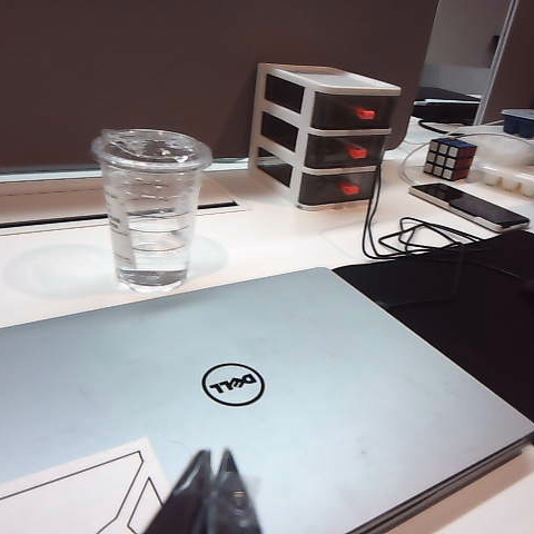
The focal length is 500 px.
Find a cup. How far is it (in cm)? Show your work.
Pixel: (152, 210)
Edge pixels: (151, 129), (151, 288)
Size in pixels = 288 - 129 = 159 px
Physical size: about 13.6 cm
Distance = focal length * physical size / size in pixels = 500 * 13.6 / 159 = 42.8 cm
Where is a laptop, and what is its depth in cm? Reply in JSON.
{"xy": [233, 388], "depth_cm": 31.7}
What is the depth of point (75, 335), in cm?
34.4
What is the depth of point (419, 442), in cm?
29.8
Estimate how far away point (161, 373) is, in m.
0.321
